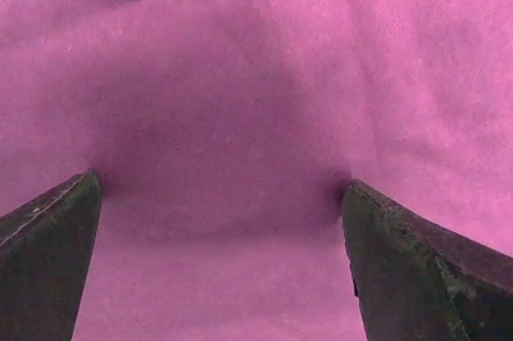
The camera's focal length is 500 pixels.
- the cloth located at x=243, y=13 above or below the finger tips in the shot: above
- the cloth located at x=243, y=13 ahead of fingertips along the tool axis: 1.8 centimeters
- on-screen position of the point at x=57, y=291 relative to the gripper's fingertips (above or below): below
